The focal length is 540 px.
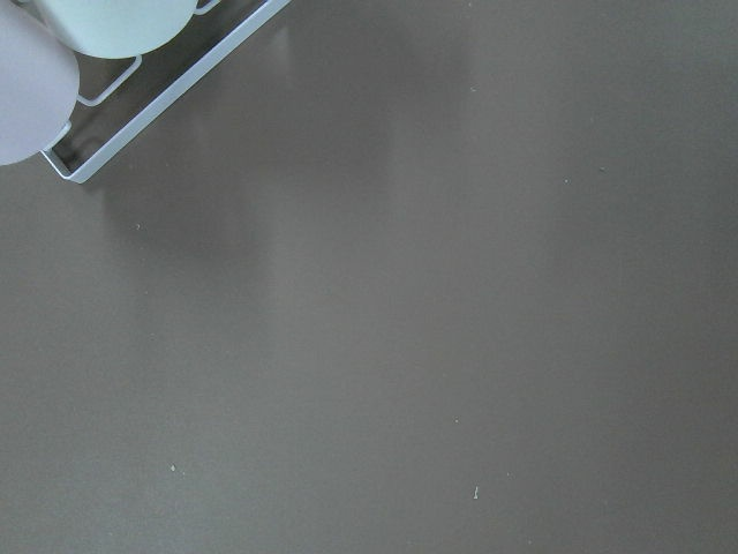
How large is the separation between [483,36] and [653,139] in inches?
4.64

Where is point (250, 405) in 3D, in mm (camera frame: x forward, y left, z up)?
(332, 73, -78)

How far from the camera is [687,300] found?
0.314 meters

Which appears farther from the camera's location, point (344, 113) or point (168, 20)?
point (344, 113)

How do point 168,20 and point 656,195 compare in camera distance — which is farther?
point 656,195

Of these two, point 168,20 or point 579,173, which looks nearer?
point 168,20

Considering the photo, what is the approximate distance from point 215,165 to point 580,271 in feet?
0.761

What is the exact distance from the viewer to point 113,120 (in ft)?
1.114

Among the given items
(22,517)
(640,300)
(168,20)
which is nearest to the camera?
(168,20)

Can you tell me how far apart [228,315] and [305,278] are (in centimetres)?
5.3

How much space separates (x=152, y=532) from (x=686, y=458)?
326mm

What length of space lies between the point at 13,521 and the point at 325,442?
0.689 feet

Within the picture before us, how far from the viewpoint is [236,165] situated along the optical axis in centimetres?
33.4

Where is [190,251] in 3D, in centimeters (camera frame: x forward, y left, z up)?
(33.6, 11.2, 1.8)

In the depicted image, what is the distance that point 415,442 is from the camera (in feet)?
1.063

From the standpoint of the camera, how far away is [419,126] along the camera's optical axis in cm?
32.6

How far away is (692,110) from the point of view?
31.5 centimetres

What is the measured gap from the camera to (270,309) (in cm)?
33.2

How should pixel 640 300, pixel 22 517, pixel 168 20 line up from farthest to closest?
pixel 22 517
pixel 640 300
pixel 168 20

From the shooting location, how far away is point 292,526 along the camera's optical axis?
329mm

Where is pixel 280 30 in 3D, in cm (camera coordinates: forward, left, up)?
(33.3, 5.5, 15.5)

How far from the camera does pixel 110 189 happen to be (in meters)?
0.340

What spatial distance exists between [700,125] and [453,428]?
23.1 centimetres
